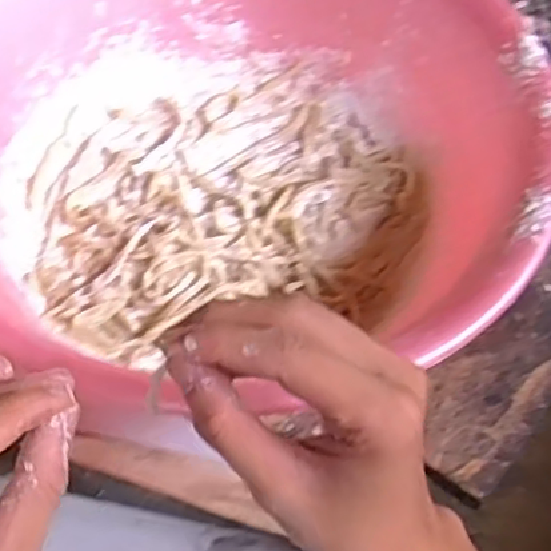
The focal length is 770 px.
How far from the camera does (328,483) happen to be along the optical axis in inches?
10.63

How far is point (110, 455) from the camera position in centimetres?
41.4

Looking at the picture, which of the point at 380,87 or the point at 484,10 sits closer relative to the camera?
the point at 484,10

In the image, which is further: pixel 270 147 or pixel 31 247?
pixel 270 147

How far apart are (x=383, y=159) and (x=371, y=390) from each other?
360mm

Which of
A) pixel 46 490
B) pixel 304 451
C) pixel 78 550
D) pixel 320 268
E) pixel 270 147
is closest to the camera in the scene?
pixel 46 490

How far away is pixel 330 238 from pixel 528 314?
0.484 feet

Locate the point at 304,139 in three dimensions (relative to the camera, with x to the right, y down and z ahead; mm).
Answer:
(22, -103, 604)

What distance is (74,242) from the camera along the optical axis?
0.536 meters

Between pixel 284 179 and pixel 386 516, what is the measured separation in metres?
0.344

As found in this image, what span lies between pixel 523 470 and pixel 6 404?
4.085 ft

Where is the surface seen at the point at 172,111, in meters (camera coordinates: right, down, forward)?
(-0.081, -0.127, 0.613)

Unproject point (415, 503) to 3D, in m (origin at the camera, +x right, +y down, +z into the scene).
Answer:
(0.054, 0.088, 0.288)

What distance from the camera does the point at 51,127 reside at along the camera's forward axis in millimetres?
590

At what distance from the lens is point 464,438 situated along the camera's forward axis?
0.474 m

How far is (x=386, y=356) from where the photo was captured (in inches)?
10.87

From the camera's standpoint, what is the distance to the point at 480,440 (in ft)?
1.553

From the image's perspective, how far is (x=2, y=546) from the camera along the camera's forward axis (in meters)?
0.241

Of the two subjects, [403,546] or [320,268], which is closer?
[403,546]

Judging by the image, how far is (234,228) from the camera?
539mm

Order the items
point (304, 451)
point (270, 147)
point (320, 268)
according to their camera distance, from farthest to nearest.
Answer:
point (270, 147) → point (320, 268) → point (304, 451)

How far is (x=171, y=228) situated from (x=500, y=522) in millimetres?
1035

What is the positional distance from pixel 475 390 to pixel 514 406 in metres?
0.026
